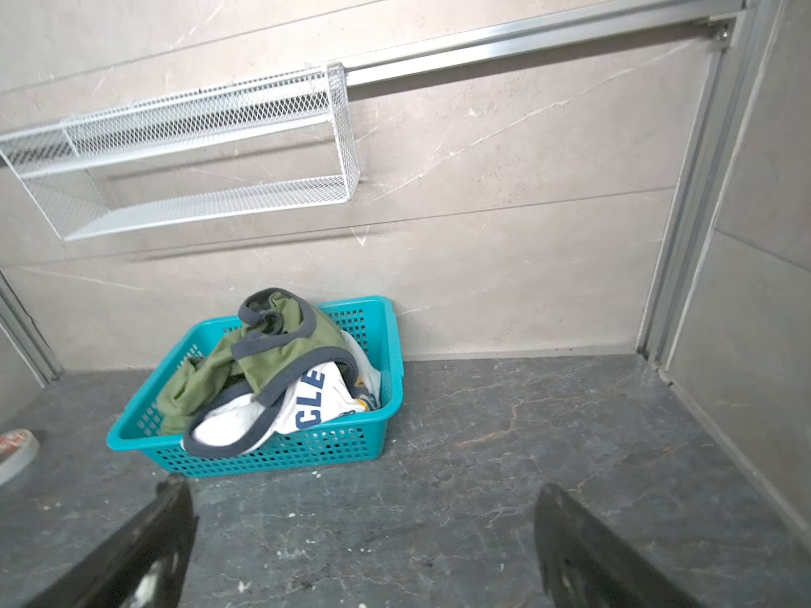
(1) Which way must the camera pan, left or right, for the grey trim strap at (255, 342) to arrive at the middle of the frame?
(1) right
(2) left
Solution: (2) left
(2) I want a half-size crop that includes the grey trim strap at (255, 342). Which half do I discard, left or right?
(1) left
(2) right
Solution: (2) right
